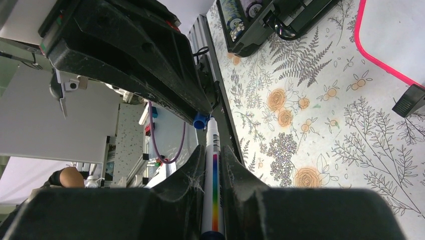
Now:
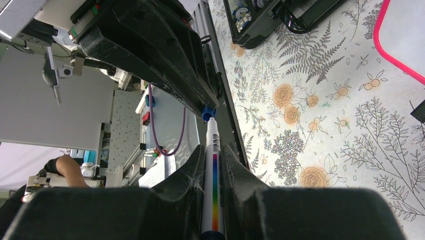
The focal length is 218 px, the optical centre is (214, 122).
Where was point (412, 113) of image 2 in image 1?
[393, 109]
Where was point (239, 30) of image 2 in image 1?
[233, 39]
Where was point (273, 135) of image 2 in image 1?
[268, 139]
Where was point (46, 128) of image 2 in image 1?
[53, 142]
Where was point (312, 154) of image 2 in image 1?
[305, 155]
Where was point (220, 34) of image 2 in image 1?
[218, 45]
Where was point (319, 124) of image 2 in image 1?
[311, 125]
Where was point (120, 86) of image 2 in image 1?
[125, 99]
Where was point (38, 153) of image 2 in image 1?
[45, 167]
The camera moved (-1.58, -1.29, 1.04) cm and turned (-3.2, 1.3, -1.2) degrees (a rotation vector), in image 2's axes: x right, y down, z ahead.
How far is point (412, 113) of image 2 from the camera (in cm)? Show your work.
In image 1: (393, 109)
Lens distortion: small
With the camera's turn undone = (393, 109) rotated by (3.2, -1.3, 1.2) degrees = (386, 101)
Parallax in x = 386 − 412 = -26 px
Pixels from centre = 386 − 214 = 172 px
Depth = (focal length × move right − pixels from centre × move ahead) ÷ parallax = (218 × (-1.58) − 172 × 1.04) ÷ (-26) = (-344.44 − 178.88) ÷ (-26) = -523.32 ÷ (-26) = 20.1 cm
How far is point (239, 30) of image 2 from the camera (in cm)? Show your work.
In image 1: (233, 39)
Lens distortion: small
With the camera's turn undone = (233, 39) rotated by (3.2, -1.3, 1.2) degrees = (230, 25)
Parallax in x = 230 − 239 = -9 px, too small to triangulate
Depth ≈ 40.8 cm
